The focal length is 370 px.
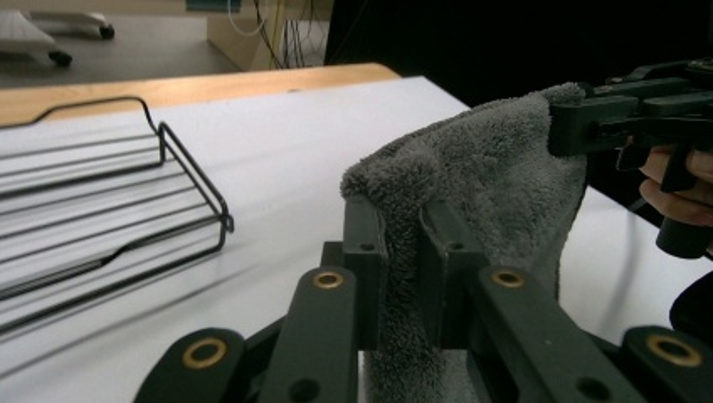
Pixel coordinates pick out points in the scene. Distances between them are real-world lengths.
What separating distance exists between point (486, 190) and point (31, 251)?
273mm

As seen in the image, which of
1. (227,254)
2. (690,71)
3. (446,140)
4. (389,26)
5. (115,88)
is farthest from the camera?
(389,26)

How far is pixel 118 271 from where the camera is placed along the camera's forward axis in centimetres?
23.4

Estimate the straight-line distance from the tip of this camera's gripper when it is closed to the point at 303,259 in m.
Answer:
0.18

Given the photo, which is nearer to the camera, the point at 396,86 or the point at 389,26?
the point at 396,86

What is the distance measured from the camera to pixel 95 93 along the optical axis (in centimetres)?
39.1

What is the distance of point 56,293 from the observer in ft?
0.70

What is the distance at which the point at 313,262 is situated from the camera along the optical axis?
0.932 feet

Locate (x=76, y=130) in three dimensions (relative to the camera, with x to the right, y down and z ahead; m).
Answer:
(-0.249, -0.064, 0.321)

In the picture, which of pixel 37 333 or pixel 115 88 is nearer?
pixel 37 333

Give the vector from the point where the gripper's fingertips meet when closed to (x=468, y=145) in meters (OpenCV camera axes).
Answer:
(0.034, -0.030, 0.030)

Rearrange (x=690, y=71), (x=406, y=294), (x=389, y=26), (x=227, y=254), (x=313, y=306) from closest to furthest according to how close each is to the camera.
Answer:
(x=313, y=306)
(x=406, y=294)
(x=690, y=71)
(x=227, y=254)
(x=389, y=26)

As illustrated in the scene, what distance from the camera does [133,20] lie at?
1.92 metres

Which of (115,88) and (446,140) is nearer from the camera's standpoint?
(446,140)

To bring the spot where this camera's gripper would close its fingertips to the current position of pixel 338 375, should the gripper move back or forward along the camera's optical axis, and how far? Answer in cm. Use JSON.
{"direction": "back", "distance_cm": 6.6}

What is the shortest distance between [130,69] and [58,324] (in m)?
1.72

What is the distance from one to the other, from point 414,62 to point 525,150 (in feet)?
4.51

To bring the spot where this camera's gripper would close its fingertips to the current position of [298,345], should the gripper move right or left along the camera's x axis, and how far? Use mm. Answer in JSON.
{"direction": "left", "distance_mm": 18}

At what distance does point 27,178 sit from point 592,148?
36.7 cm

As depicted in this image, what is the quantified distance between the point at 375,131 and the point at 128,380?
362mm

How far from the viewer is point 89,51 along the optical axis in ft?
5.20

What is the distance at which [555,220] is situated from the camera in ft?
0.55

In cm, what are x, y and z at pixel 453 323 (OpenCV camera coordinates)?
(2.0, 2.5, 7.5)

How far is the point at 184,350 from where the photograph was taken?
55mm

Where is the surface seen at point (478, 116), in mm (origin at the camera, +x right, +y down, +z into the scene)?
(50, -35, 150)

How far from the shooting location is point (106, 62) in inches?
61.27

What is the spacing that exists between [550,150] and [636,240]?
1.223 ft
